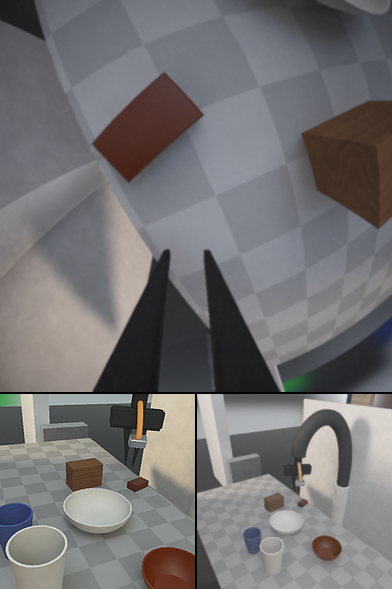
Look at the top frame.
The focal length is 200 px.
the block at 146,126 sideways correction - Left by 0.02 m.
